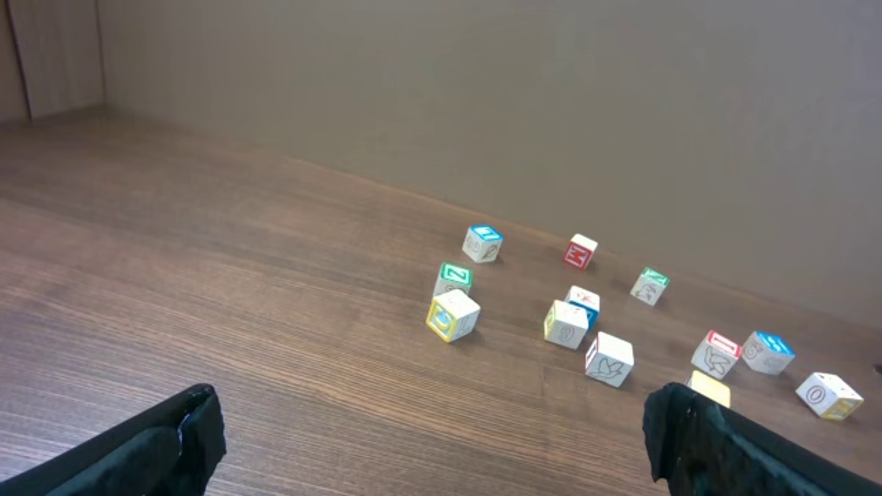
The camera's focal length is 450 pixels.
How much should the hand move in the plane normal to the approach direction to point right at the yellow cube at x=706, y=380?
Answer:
right 8.8in; down 7.6in
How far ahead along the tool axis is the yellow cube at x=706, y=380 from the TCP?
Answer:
about 8.6in
